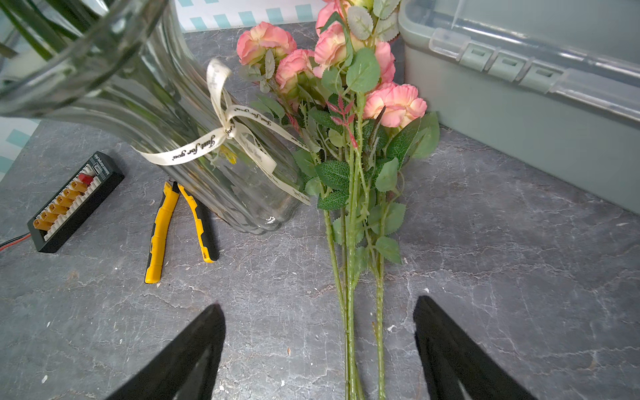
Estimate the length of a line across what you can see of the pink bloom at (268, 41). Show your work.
Real size ≈ 6.7 cm
Edge pixels: (240, 57), (287, 32)
Apparent size = √((287 - 240)² + (57 - 32)²) = 53 px
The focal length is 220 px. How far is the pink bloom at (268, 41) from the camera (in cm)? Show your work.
Depth = focal length × real size / apparent size = 220 × 6.7 / 53 = 27.8 cm
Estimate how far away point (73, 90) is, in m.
0.087
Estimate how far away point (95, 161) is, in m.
0.360
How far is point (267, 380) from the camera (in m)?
0.218
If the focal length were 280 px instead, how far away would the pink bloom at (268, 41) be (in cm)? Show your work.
Depth = focal length × real size / apparent size = 280 × 6.7 / 53 = 35.4 cm
